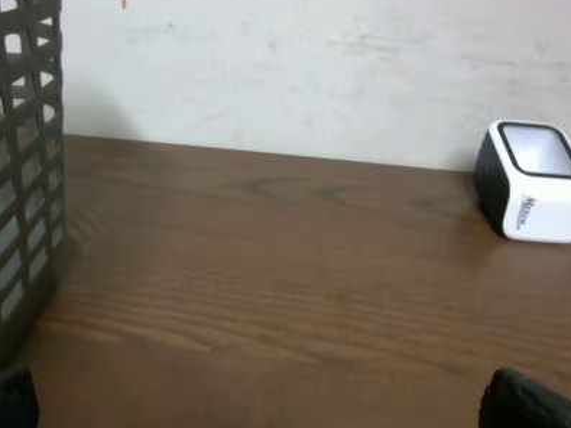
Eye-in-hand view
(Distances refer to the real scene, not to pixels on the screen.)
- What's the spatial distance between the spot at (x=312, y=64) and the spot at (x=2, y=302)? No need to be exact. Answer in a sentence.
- The spot at (x=2, y=302) lies at a distance from the spot at (x=312, y=64) of about 418 mm.
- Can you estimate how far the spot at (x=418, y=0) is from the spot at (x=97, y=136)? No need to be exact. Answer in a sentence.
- As the crow flies, the spot at (x=97, y=136) to the spot at (x=418, y=0) is 410 mm.
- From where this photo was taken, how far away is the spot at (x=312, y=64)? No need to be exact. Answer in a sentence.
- Along the camera's viewing axis, the spot at (x=312, y=64) is 547 mm out.
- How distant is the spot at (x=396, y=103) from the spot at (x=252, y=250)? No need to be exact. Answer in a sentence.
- The 3D distance between the spot at (x=252, y=250) and the spot at (x=396, y=103) comes to 276 mm.
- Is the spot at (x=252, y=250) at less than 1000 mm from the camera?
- Yes.
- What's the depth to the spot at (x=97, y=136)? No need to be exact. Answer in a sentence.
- The camera sees the spot at (x=97, y=136) at a depth of 589 mm.
